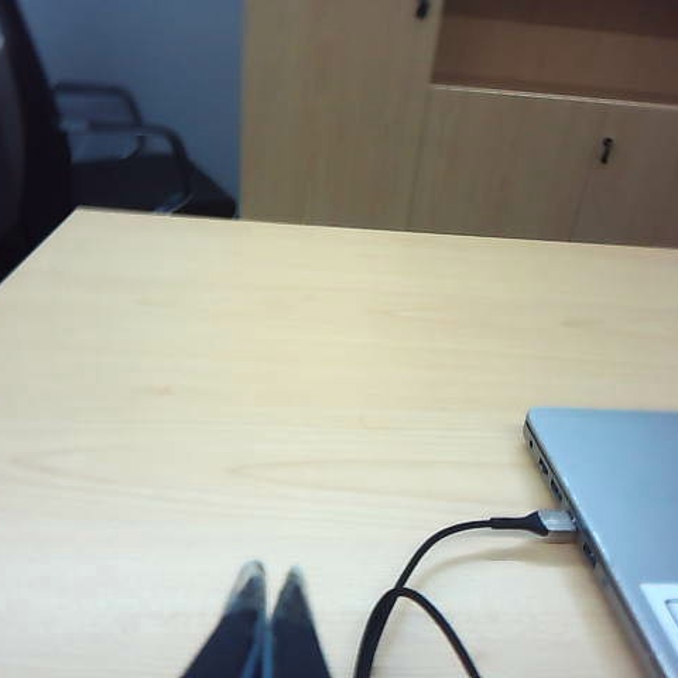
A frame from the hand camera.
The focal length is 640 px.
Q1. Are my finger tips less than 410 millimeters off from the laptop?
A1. yes

